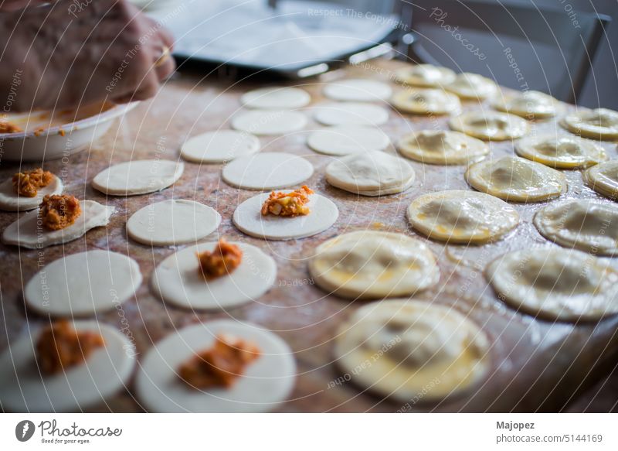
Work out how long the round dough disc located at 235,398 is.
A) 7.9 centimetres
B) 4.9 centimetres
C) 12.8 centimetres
A
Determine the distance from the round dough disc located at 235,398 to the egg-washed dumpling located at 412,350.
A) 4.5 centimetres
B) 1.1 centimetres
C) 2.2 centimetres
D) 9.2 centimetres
D
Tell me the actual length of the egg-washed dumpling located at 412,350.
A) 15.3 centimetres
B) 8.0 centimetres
B
